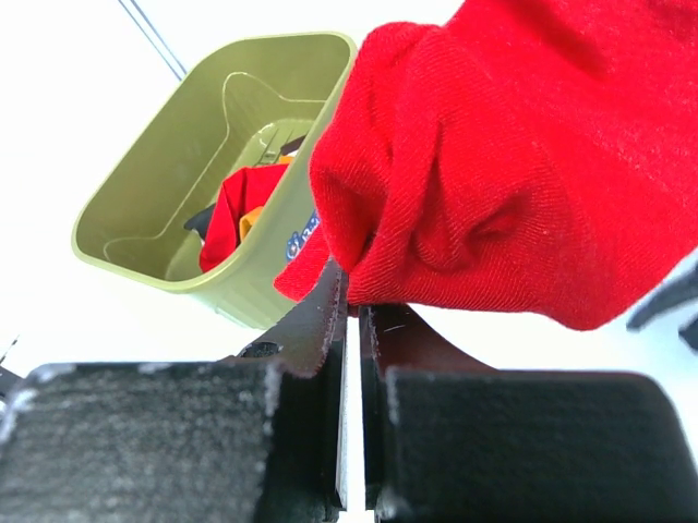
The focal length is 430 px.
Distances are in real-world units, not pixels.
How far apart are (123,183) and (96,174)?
355 millimetres

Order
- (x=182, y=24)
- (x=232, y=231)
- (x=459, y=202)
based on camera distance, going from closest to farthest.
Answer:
(x=459, y=202) → (x=232, y=231) → (x=182, y=24)

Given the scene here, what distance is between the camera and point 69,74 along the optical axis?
743mm

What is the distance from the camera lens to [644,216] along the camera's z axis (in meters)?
0.098

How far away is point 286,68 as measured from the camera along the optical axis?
0.580m

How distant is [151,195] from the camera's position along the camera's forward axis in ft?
1.855

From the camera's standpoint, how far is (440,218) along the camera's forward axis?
8.6cm

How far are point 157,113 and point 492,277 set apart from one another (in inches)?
22.64

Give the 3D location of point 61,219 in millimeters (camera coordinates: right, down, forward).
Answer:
(-557, -34, 754)

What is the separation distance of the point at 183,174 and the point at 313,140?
279 mm

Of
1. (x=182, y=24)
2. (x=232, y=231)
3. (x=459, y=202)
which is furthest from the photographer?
(x=182, y=24)

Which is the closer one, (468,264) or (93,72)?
(468,264)

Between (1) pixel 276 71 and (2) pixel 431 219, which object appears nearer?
(2) pixel 431 219

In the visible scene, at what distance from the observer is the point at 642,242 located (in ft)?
0.323

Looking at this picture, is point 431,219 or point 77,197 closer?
point 431,219

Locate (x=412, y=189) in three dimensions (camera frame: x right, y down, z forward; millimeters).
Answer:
(12, -10, 80)

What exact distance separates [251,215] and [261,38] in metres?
0.264

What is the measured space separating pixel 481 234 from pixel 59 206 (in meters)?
0.884

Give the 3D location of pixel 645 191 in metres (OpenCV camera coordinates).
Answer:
(0.073, -0.011, 0.098)

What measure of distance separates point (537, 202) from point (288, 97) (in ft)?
1.957

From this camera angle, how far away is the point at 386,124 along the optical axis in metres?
0.083

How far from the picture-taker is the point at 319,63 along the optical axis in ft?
1.811

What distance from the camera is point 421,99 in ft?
0.260
